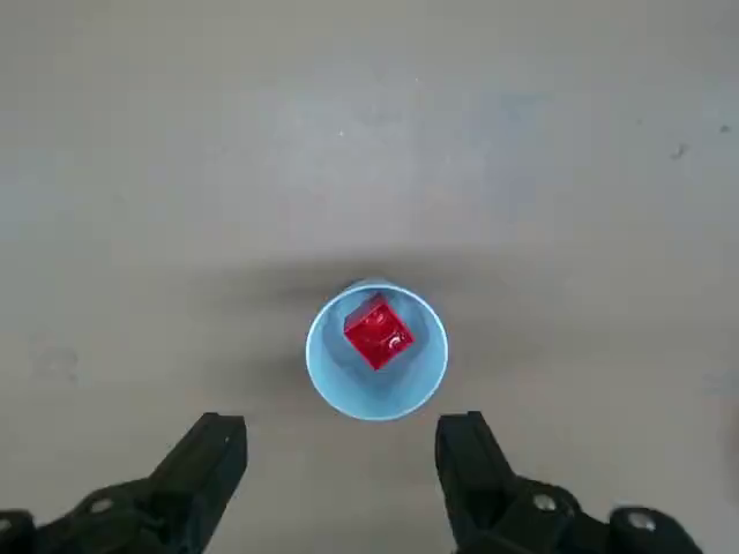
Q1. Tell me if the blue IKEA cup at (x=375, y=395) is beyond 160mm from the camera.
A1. Yes

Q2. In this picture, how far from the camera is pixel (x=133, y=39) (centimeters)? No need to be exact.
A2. About 28cm

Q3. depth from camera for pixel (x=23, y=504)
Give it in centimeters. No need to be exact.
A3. About 33cm

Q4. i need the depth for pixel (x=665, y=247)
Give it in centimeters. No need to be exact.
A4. About 32cm

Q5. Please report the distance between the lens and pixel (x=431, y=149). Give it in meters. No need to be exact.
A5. About 0.30m

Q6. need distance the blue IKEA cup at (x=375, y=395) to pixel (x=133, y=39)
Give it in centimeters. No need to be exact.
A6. About 27cm

